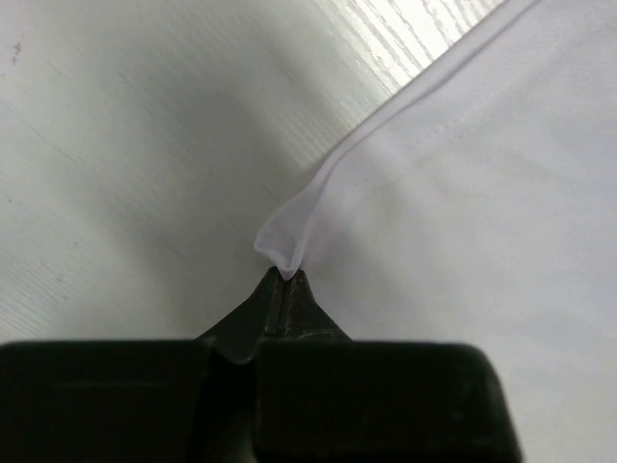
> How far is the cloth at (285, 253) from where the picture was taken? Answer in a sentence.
The cloth at (285, 253) is at a depth of 14.8 centimetres.
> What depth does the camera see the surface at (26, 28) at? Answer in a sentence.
The picture puts the surface at (26, 28) at a depth of 11.7 centimetres.
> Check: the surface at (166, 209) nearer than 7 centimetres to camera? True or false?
False.
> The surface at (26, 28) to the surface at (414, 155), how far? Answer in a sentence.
The Euclidean distance from the surface at (26, 28) to the surface at (414, 155) measures 13.1 centimetres.
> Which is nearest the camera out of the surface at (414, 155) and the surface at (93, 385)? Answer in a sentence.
Of the surface at (93, 385) and the surface at (414, 155), the one nearer the lens is the surface at (93, 385).
